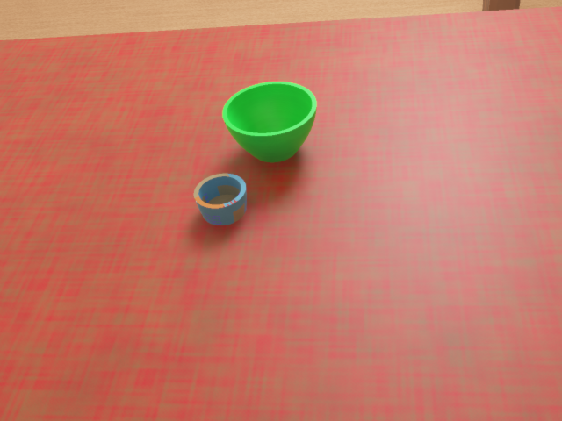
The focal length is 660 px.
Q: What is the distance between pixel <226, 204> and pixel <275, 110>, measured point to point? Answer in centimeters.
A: 15.2
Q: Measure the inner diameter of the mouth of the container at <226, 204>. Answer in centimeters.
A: 4.0
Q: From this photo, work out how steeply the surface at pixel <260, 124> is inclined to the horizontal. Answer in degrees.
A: 58
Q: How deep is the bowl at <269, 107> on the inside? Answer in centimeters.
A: 4.9
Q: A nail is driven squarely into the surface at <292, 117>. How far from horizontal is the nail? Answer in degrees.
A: 29
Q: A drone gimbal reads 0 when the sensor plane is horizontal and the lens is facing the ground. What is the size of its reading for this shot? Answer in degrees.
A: 48
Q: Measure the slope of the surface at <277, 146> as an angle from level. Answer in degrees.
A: 70
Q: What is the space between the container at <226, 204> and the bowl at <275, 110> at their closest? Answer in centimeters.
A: 3.5
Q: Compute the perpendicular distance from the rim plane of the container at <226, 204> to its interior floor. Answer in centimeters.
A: 2.1
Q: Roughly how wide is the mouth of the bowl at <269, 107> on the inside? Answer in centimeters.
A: 8.6
